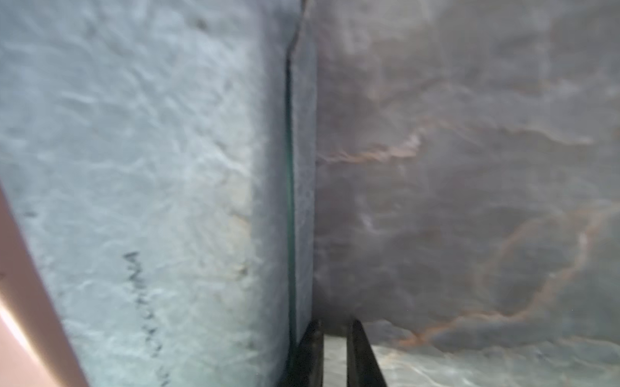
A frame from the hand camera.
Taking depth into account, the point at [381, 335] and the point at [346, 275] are 2.7 centimetres apart.
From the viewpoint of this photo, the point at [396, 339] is 9.2 centimetres away.
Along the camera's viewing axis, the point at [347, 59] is 6.5 centimetres out.
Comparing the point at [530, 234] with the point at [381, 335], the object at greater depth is the point at [381, 335].
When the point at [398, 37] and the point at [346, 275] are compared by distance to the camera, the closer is the point at [398, 37].
